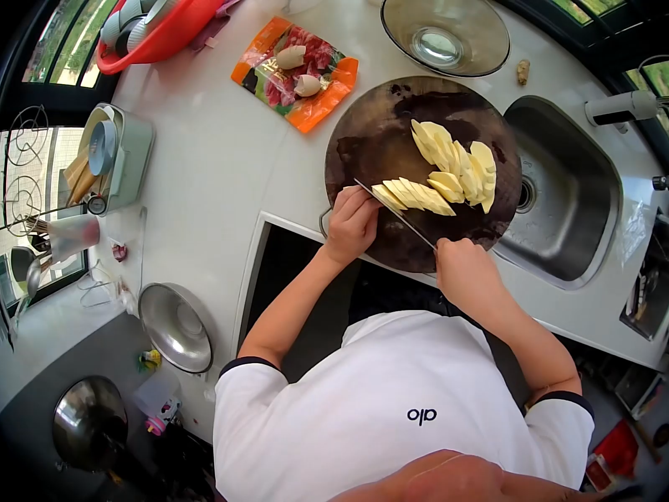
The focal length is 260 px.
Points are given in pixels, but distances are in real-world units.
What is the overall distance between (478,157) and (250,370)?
458 millimetres

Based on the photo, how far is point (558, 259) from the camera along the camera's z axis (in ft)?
1.800

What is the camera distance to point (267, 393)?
0.266 metres

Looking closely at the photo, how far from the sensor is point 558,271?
54.9 centimetres

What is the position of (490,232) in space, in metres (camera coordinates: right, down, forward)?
(0.266, -0.031, 0.381)

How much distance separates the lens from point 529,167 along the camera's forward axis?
54.7 cm

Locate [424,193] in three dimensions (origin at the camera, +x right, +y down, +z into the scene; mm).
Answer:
(131, -85, 355)

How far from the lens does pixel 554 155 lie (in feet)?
1.681

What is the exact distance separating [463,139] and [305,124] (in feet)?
0.872

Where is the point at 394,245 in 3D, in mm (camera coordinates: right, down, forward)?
(99, -9, 415)

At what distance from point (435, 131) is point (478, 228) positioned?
0.177 metres

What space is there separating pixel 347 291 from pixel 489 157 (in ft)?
1.497

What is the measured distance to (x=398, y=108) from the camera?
1.155 feet

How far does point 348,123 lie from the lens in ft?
1.218

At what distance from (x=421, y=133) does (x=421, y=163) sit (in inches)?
1.90

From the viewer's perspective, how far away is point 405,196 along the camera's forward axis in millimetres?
364

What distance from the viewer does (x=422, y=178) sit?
375 mm

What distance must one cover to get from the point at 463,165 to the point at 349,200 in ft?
0.590
